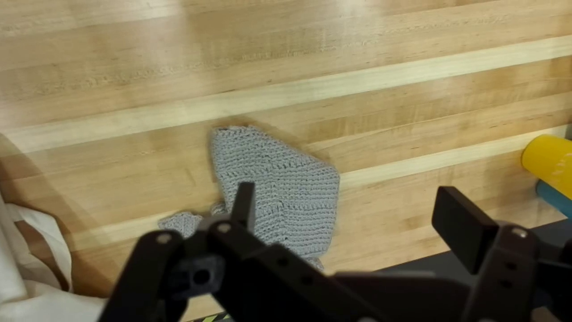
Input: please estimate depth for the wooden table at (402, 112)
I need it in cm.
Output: 41.3 centimetres.
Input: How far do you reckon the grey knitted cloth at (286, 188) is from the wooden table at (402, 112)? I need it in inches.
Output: 6.9 inches.
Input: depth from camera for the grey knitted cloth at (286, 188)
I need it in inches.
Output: 15.5 inches.
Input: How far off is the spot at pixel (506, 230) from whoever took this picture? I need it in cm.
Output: 11.7 centimetres.
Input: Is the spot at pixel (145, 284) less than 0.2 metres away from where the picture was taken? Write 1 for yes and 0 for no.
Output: 1
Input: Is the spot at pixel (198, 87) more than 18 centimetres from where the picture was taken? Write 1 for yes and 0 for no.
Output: 1
